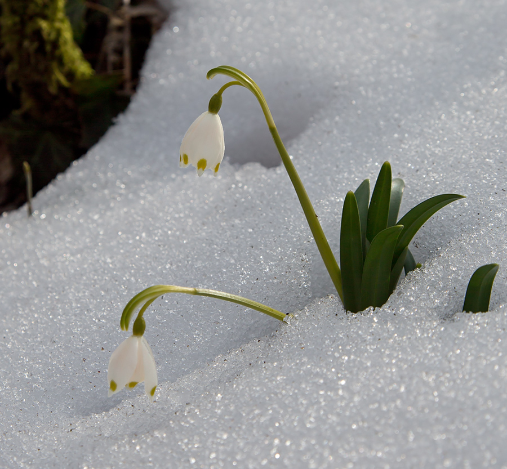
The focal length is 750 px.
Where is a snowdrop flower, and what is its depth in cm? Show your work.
Location: (204, 141)
Edges: (197, 173), (216, 94)
Size in the image = sqrt((216 - 197)**2 + (173 - 94)**2) = 81 px
Physical size ~ 3.3 cm
Depth = focal length * physical size / size in the image = 750 * 3.3 / 81 = 30.6 cm
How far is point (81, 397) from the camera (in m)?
0.350
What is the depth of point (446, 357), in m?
0.295
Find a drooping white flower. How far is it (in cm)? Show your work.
Location: (132, 366)
Edges: (130, 387), (135, 335)
Size in the image = sqrt((135 - 130)**2 + (387 - 335)**2) = 52 px
Physical size ~ 2.0 cm
Depth = focal length * physical size / size in the image = 750 * 2.0 / 52 = 28.8 cm
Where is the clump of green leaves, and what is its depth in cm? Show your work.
Location: (379, 239)
Edges: (352, 311), (401, 179)
Size in the image = sqrt((401 - 352)**2 + (311 - 179)**2) = 141 px
Physical size ~ 6.3 cm
Depth = focal length * physical size / size in the image = 750 * 6.3 / 141 = 33.5 cm
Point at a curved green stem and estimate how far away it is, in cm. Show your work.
Location: (290, 172)
Edges: (233, 67), (341, 300)
Size in the image = sqrt((341 - 233)**2 + (300 - 67)**2) = 257 px
Physical size ~ 11.0 cm
Depth = focal length * physical size / size in the image = 750 * 11.0 / 257 = 32.1 cm
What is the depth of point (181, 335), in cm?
36.6
